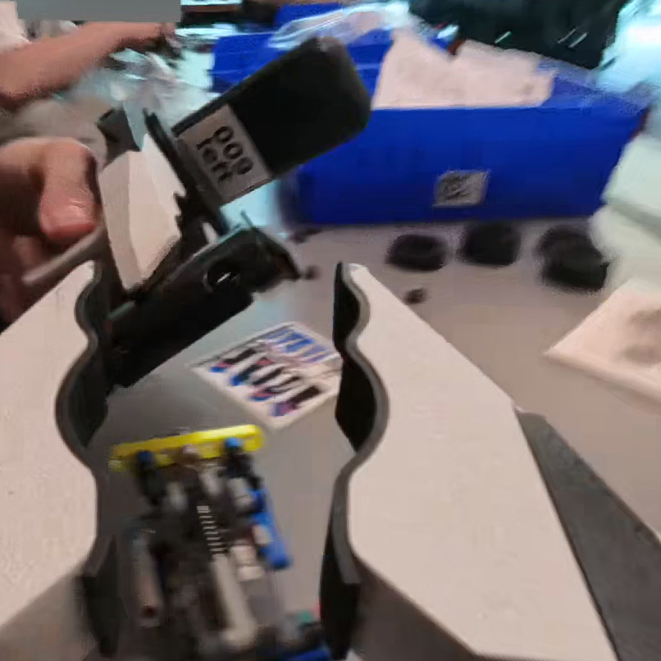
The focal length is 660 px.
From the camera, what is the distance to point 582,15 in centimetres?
357.7

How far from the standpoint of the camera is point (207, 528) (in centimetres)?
20.8

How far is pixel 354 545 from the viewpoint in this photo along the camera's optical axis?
7.4 centimetres

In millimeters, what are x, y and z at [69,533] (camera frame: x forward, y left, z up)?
(70, 30, -23)

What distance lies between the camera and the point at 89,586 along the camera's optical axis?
0.07m

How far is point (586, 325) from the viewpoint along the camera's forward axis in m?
0.46

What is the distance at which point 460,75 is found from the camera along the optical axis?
2.406 ft

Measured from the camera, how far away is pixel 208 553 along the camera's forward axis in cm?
20.5

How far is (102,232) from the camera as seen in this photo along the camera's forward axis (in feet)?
0.64

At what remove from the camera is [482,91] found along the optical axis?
73.0 cm
